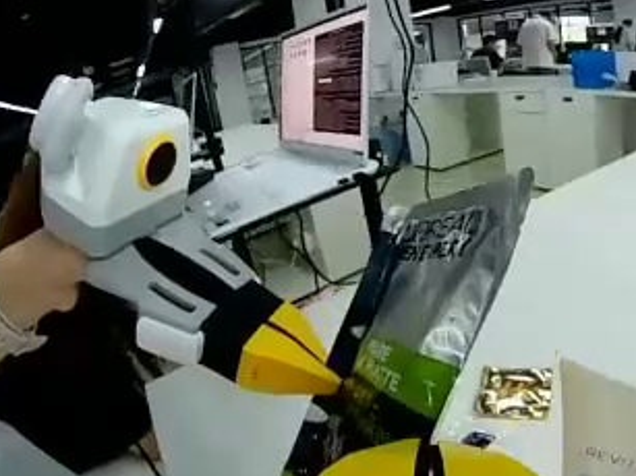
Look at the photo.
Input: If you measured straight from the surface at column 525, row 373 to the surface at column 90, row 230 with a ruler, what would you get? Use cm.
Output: 35
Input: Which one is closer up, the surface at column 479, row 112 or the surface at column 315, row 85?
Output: surface at column 315, row 85
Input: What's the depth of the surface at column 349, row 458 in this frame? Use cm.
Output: 10
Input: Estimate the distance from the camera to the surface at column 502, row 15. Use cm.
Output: 448
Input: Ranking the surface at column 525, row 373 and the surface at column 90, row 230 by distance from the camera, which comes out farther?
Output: surface at column 525, row 373
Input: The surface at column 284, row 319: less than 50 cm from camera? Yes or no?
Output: Yes.
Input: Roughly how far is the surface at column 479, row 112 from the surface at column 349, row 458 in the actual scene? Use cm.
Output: 373
